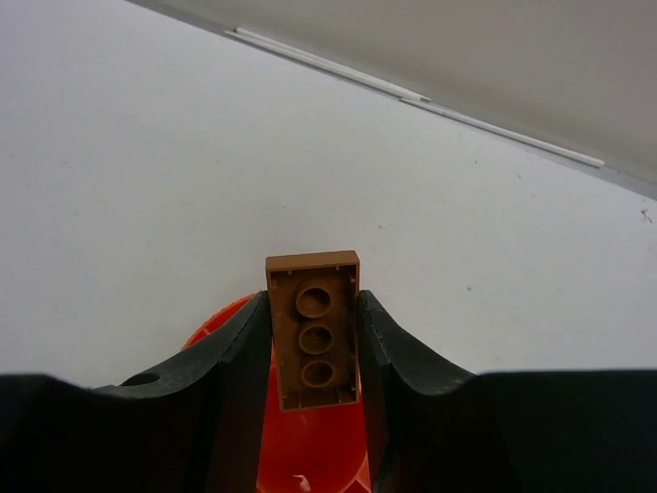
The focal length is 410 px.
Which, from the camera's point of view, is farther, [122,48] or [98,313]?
[122,48]

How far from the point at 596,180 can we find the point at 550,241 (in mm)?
99

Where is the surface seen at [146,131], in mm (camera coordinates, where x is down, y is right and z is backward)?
(-108, -170, -372)

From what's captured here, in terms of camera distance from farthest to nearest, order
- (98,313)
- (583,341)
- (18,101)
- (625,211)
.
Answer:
(625,211) > (18,101) > (583,341) > (98,313)

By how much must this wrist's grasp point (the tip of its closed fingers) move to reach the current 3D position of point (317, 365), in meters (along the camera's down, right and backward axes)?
(0.025, 0.000, -0.005)

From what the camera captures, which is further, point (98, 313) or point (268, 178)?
point (268, 178)

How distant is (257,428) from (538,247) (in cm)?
34.1

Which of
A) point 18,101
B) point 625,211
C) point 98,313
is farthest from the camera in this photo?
point 625,211

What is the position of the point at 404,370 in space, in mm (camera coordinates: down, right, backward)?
(23, 14, -77)

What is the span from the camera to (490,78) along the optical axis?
0.40 metres

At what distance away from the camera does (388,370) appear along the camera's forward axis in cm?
7.8

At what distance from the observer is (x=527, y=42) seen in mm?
357

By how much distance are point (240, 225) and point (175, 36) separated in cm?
23.4

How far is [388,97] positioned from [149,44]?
0.829 ft

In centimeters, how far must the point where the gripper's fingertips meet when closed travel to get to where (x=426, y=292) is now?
21.1

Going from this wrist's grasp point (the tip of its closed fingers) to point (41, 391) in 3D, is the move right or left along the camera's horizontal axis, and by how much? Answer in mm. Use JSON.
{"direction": "left", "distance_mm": 20}

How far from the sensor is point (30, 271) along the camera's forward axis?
0.31 metres

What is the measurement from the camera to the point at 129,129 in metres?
0.37

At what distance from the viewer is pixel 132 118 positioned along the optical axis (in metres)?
0.38

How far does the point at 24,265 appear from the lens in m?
0.31

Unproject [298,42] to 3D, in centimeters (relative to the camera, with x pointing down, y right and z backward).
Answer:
(-22.9, -3.6, -44.7)

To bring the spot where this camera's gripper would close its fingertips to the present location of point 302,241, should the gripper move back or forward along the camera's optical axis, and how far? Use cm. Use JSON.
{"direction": "forward", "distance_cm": 19.7}

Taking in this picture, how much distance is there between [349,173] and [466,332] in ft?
0.57

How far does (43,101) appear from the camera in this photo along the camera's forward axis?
37.2 cm

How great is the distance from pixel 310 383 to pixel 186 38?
0.41 m

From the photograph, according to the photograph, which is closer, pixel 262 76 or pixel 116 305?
pixel 116 305

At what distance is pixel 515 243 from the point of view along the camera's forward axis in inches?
14.57
